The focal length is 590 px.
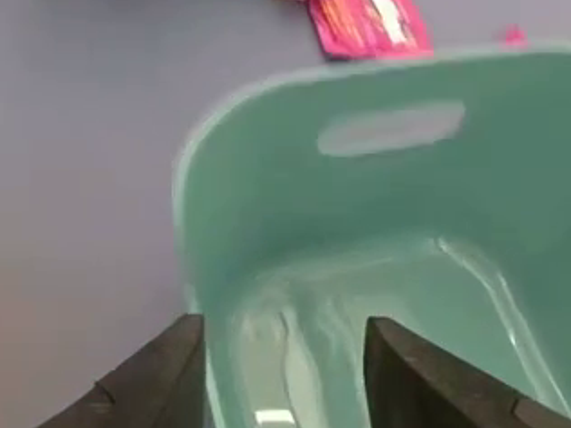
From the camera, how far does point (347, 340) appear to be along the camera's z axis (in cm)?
27.0

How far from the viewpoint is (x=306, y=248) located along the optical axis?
0.27 m

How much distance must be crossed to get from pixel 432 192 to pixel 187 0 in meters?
0.20

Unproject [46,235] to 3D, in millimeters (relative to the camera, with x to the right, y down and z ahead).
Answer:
(-116, 10, 274)

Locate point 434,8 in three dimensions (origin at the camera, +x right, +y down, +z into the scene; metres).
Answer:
(0.097, -0.135, 0.396)

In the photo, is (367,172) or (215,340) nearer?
(367,172)

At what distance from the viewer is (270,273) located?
0.889 ft

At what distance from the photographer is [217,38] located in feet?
1.16

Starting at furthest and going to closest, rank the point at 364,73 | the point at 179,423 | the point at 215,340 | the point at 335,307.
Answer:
the point at 335,307 → the point at 215,340 → the point at 364,73 → the point at 179,423

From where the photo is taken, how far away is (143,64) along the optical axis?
334 millimetres

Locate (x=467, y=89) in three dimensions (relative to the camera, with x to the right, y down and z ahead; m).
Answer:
(0.063, -0.043, 0.211)

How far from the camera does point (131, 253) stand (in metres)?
0.28

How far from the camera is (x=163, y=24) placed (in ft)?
1.15

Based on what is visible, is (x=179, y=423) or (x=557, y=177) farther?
(x=557, y=177)

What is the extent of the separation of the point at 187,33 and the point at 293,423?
9.12 inches

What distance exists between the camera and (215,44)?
13.77 inches

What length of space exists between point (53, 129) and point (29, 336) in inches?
4.47

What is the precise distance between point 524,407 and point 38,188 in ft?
0.87

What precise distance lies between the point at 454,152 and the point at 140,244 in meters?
0.15

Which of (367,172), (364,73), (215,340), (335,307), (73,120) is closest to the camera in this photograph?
(364,73)

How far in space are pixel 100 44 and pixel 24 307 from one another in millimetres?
163

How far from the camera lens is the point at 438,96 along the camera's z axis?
20.9 centimetres

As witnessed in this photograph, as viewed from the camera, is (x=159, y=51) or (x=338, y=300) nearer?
(x=338, y=300)
